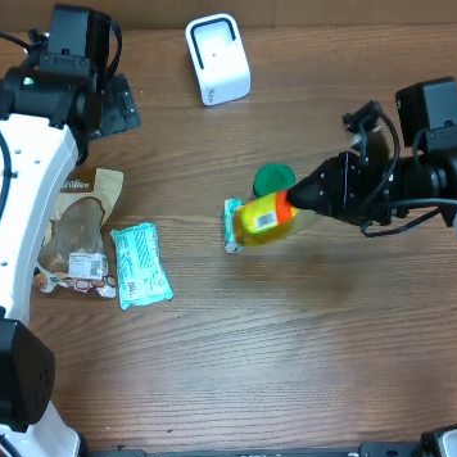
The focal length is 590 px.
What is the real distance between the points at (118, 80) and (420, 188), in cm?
38.9
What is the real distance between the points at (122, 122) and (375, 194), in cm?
30.9
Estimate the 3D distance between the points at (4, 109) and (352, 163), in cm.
36.2
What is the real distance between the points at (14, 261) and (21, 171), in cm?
7.8
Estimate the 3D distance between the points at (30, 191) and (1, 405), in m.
0.17
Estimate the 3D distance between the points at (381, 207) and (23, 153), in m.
0.38
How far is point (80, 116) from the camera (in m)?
0.53
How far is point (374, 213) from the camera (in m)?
0.66
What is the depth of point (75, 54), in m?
0.57
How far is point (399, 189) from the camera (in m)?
0.63
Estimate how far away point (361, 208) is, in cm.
65.2
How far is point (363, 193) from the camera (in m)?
0.65
